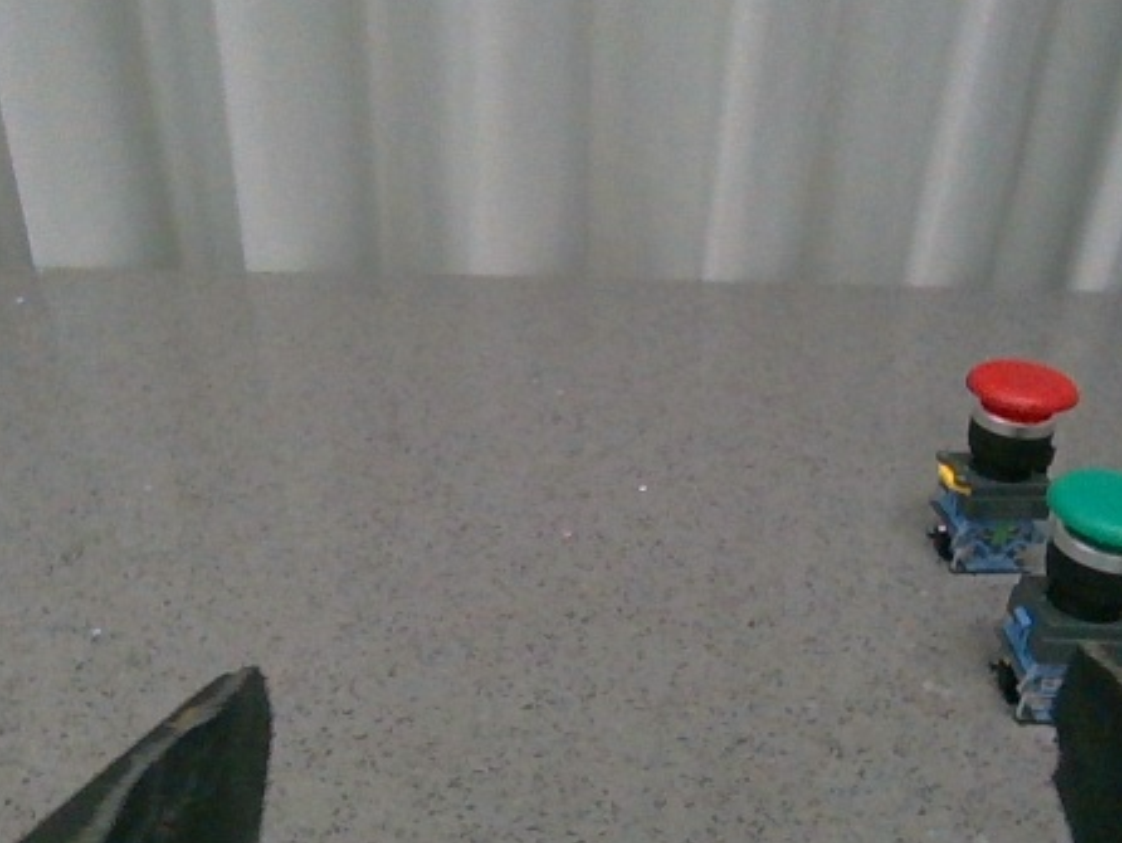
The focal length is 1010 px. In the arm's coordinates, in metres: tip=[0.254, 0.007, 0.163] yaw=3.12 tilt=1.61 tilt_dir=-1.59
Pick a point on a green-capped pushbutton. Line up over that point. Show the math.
Green-capped pushbutton: at (1113, 517)
Going straight down, the gripper lands: below the image
Error right in the image ≈ 0.151 m
Error up in the image ≈ 0.161 m
Image right, in the arm's axes = (cos(yaw), sin(yaw)) = (cos(3.12), sin(3.12)) = (-1.000, 0.022)
Image up, in the arm's axes = (-sin(yaw), cos(yaw)) = (-0.022, -1.000)
Move = error right × image right + error up × image up = 0.151 × (-1.000, 0.022) + 0.161 × (-0.022, -1.000) = (-0.155, -0.158) m
Target = tip + move = (0.254, 0.007) + (-0.155, -0.158) = (0.099, -0.151) m
Distance to move = √((-0.155)² + (-0.158)²) = 0.221 m
Lined up before moving (within 0.02 m)? 0.221 ≥ 0.02, so no
